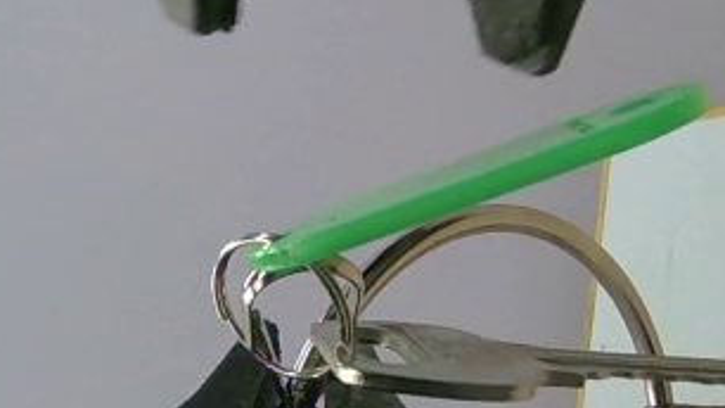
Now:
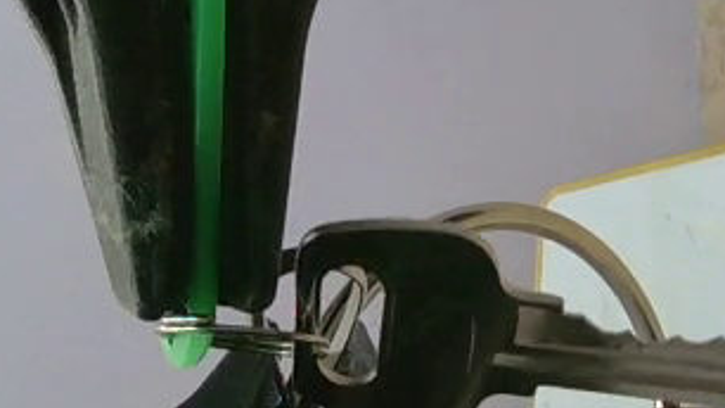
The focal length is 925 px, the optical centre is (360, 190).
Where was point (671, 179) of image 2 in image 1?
out of view
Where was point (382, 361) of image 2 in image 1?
moved
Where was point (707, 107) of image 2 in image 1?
out of view
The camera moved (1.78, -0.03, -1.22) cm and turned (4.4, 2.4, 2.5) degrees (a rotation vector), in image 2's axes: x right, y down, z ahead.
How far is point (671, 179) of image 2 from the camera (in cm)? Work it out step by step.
Same point in image 1: out of view, so can't triangulate
Estimated depth ~ 64.0 cm
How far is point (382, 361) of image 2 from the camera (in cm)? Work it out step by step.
Same point in image 1: it moved, so can't triangulate
Estimated depth ~ 9.9 cm
